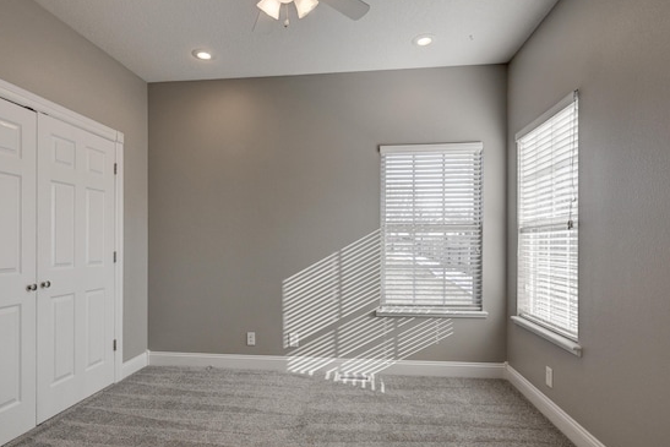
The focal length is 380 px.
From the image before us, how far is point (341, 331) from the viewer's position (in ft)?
11.6

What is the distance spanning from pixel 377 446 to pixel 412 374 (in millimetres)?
1280

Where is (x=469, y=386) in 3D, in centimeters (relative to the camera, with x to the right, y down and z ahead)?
(112, 136, 322)

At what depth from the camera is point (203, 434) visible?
237 cm

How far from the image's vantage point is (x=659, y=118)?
5.62ft

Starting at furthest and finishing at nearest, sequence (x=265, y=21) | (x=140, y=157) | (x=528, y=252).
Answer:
(x=140, y=157)
(x=528, y=252)
(x=265, y=21)

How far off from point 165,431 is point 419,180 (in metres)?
2.75

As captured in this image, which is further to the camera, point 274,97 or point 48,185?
point 274,97

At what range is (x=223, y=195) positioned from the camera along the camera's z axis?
11.9 feet

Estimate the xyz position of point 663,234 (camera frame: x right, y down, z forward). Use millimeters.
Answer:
(1400, 47, 1690)

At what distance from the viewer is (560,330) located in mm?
2516

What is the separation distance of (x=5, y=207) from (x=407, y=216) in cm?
294

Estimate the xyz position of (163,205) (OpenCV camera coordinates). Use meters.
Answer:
(-1.70, -0.18, 3.68)

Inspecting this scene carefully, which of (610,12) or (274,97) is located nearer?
(610,12)

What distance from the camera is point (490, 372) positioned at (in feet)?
11.2

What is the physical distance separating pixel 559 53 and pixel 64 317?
386 cm

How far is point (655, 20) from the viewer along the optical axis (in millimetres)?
1742

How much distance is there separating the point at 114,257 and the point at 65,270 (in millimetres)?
529

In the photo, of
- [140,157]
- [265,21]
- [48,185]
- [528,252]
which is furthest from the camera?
[140,157]

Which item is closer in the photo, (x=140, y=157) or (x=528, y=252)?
(x=528, y=252)

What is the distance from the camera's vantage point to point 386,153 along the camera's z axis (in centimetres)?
350

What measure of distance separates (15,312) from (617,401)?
135 inches

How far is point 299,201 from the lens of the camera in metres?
3.58
